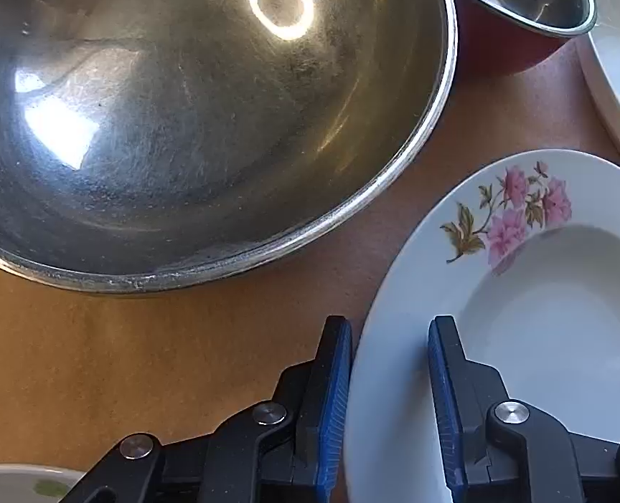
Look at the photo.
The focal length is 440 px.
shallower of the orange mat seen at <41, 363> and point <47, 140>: point <47, 140>
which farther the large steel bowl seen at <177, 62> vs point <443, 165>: point <443, 165>
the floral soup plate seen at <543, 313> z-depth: 14.9 cm
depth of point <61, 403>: 12.0 cm
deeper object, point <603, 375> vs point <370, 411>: point <603, 375>
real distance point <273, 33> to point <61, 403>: 13.2 cm
